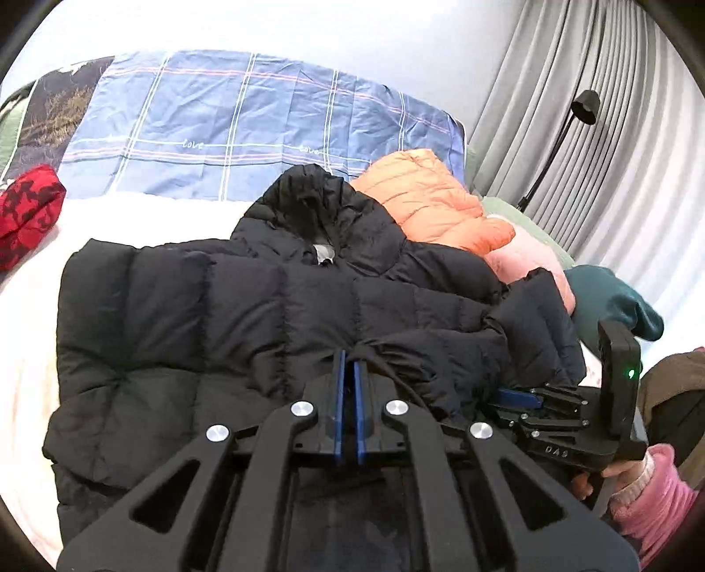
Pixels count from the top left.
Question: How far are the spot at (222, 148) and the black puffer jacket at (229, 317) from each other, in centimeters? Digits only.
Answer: 73.0

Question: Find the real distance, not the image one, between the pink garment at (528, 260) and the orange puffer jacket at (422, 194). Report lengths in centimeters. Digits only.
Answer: 30.3

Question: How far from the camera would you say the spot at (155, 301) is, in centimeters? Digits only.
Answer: 13.2

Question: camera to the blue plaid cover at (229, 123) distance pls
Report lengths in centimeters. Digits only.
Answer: 65.9

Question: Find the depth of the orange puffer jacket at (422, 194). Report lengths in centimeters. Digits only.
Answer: 42.6

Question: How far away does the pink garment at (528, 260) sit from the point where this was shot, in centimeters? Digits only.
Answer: 51.3

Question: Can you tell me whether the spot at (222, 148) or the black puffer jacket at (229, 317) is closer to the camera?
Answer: black puffer jacket at (229, 317)

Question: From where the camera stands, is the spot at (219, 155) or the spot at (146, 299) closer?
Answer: spot at (146, 299)

